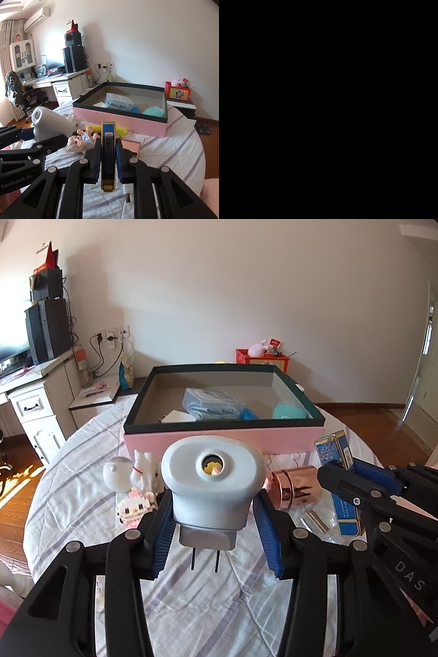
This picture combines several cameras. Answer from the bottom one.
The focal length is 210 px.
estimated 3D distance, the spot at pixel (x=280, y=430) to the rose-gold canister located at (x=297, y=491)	9.7cm
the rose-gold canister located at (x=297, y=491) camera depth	20.0cm
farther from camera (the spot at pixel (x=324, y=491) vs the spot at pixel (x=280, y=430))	the spot at pixel (x=280, y=430)
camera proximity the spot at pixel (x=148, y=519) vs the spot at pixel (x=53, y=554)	the spot at pixel (x=148, y=519)
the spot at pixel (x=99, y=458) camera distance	27.5cm
